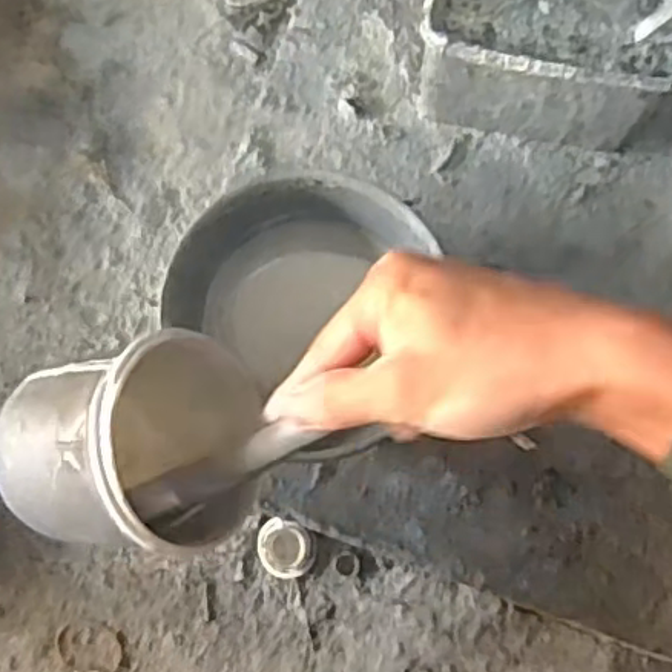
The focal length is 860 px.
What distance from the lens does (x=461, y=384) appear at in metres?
0.286

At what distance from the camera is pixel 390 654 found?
608 mm

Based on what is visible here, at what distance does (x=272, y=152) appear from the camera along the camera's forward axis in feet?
1.975

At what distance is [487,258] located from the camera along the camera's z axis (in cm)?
58.3

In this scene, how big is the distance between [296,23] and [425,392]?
1.353ft

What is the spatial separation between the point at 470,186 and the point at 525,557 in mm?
249

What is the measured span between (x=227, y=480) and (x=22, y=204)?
0.403 meters

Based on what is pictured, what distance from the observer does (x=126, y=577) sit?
2.053ft

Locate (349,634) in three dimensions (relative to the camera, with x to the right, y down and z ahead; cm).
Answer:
(0.8, 21.5, 61.3)

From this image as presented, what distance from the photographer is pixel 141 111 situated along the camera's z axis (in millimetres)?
678

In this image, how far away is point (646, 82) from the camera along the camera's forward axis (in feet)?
1.611

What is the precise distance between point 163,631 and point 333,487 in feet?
0.595

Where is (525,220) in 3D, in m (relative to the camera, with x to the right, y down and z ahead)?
(0.127, -0.078, 0.585)

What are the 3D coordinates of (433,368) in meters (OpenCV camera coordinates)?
(0.032, 0.011, 0.290)

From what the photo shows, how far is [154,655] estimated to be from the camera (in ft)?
2.026

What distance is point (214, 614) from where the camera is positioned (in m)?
0.619
